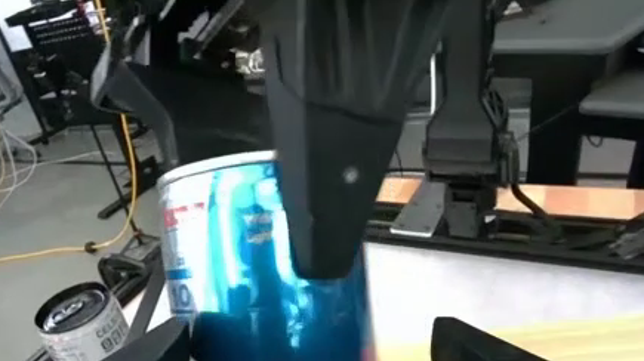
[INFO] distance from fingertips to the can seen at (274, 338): 0.008 m
